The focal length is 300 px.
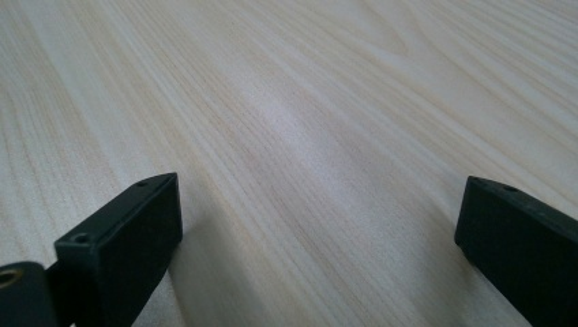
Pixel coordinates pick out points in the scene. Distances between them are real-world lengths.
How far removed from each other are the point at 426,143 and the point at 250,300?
85 millimetres

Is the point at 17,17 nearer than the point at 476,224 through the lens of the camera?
No

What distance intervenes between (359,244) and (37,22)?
0.187m

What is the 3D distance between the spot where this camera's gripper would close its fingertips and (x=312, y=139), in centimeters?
1.6

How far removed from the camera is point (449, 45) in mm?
139

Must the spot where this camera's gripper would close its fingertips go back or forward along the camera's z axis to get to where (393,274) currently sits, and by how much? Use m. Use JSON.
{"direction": "back", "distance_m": 0.020}

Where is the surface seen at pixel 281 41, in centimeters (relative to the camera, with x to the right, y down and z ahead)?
(-0.3, -5.8, 14.1)

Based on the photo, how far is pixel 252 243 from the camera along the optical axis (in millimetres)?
97

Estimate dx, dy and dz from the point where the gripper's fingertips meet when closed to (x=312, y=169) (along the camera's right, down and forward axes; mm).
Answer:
(0, -4, -3)

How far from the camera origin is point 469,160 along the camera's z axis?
0.363 feet

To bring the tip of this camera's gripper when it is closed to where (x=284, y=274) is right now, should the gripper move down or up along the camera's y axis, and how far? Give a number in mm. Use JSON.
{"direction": "down", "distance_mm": 28}

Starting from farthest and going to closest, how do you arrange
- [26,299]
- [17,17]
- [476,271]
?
[17,17] → [476,271] → [26,299]

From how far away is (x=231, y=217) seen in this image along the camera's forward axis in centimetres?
10.1

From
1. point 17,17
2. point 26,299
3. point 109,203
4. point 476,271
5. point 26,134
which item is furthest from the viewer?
point 17,17

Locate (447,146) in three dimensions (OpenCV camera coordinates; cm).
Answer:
(6.1, -0.6, 11.4)

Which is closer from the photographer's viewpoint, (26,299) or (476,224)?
(26,299)

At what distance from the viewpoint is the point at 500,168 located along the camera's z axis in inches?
4.29

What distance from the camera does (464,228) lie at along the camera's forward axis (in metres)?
0.081

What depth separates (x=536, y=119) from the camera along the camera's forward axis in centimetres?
11.9

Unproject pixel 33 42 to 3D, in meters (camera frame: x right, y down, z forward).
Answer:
(-0.123, -0.058, 0.142)

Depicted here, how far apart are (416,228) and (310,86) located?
0.071 m

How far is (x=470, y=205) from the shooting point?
78 mm

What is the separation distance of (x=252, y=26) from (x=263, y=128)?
6.1cm

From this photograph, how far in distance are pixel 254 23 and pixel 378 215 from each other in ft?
0.360

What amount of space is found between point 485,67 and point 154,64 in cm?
15.0

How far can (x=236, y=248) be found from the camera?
3.79 inches

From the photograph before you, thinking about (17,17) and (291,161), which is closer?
(291,161)
